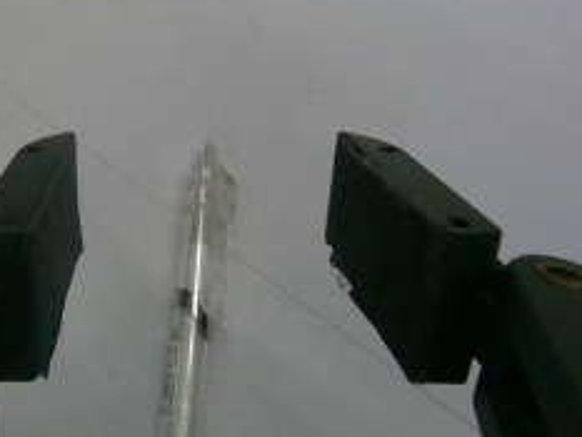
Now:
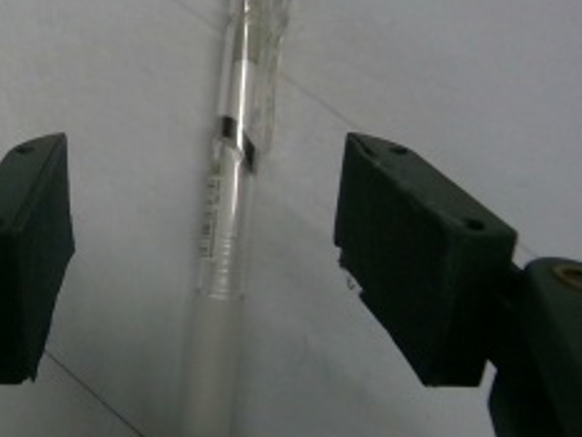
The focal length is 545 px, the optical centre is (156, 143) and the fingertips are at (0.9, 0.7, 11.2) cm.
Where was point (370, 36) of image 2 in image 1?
[304, 222]
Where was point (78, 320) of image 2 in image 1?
out of view
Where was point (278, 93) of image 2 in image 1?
[228, 270]
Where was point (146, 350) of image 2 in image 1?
out of view
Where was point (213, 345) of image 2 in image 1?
out of view
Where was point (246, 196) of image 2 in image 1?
[200, 359]
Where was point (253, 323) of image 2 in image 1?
out of view
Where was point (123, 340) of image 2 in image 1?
out of view
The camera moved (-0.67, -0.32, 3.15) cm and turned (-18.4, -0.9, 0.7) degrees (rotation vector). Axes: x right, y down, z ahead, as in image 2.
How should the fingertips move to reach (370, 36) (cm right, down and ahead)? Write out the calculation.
Match in image 1: (304, 222)
Lens distortion: small
Without the rotation = (304, 222) rotated by (18.4, 0.9, -0.7) degrees = (314, 43)
Disparity in x = 314 − 370 = -56 px
Pixels from centre = 314 − 156 = 158 px
Depth = (focal length × move right − pixels from centre × move ahead) ÷ disparity = (545 × (-0.67) − 158 × 3.15) ÷ (-56) = (-365.15 − 497.7) ÷ (-56) = -862.85 ÷ (-56) = 15.4 cm
Right of the camera = (x − centre x) × depth ÷ focal length = (370 − 156) × 15.4 ÷ 545 = 6.0 cm
Down from the camera = (y − centre y) × depth ÷ focal length = (36 − 143) × 15.4 ÷ 545 = -3.0 cm
From the fingertips = (right, down, depth) − fingertips = (6.0, -3.0, 15.4) − (0.9, 0.7, 11.2) = (5.1, -3.7, 4.2) cm
Between the fingers? no
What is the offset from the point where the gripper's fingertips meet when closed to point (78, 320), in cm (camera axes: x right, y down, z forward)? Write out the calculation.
Match in image 1: out of view, so can't triangulate
Estimated depth ≈ 13.7 cm
Right of the camera = (x − centre x) × depth ÷ focal length = (78 − 156) × 13.7 ÷ 545 = -2.0 cm
Down from the camera = (y − centre y) × depth ÷ focal length = (320 − 143) × 13.7 ÷ 545 = 4.4 cm
From the fingertips = (right, down, depth) − fingertips = (-2.0, 4.4, 13.7) − (0.9, 0.7, 11.2) = (-2.9, 3.7, 2.5) cm
Between the fingers? no
